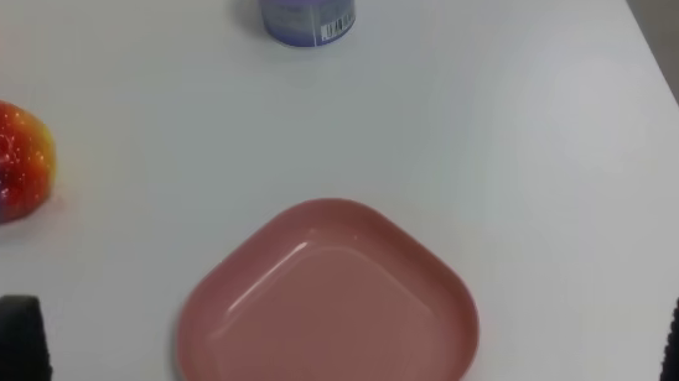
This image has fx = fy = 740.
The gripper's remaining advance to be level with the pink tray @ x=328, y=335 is 0.225m.
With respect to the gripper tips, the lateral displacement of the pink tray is 0.009m left.
